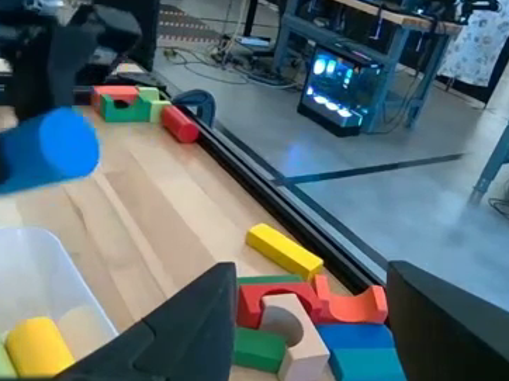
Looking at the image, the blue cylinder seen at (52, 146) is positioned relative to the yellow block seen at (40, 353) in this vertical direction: up.
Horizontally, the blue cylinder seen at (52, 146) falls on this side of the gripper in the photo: left
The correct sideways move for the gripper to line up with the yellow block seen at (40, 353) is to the left.
